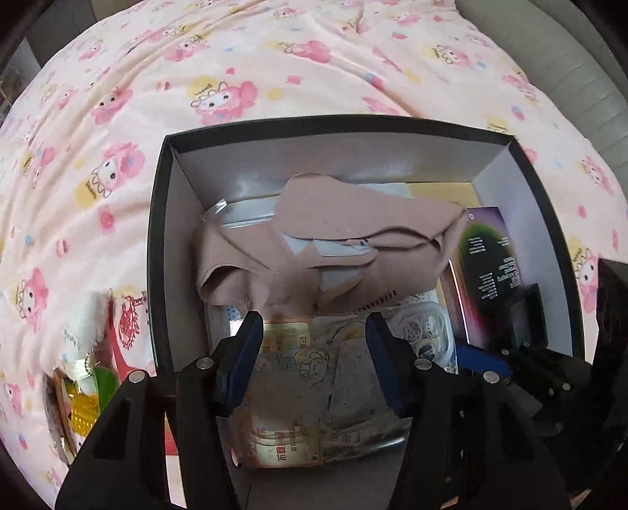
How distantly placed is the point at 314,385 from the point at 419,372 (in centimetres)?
8.2

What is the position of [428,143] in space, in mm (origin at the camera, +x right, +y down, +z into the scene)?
(90, -87, 156)

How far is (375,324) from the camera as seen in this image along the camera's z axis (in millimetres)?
103

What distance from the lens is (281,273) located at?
128 millimetres

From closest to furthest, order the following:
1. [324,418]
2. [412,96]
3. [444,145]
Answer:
[324,418], [444,145], [412,96]

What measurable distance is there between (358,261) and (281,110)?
0.620 feet

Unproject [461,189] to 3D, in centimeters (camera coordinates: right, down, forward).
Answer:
(16.4, -7.4, 22.3)

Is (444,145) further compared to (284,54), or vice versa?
(284,54)

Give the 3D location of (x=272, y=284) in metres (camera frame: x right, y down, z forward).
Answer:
(-0.022, 0.015, 0.129)

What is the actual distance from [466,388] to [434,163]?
0.614 feet

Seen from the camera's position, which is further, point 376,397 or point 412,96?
point 412,96

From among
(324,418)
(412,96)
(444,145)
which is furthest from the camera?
(412,96)

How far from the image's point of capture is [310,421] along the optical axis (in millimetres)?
124

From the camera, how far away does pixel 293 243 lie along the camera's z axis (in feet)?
0.473

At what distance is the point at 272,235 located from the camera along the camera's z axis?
14.9cm

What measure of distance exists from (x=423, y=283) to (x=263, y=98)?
24.8 centimetres

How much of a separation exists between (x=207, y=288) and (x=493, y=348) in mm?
225

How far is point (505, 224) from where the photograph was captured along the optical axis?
195mm

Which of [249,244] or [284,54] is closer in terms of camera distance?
[249,244]

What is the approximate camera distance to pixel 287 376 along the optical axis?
134 millimetres

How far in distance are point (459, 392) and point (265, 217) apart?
0.166 meters

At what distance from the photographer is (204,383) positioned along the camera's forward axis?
65 mm

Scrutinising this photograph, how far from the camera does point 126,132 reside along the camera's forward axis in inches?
7.95
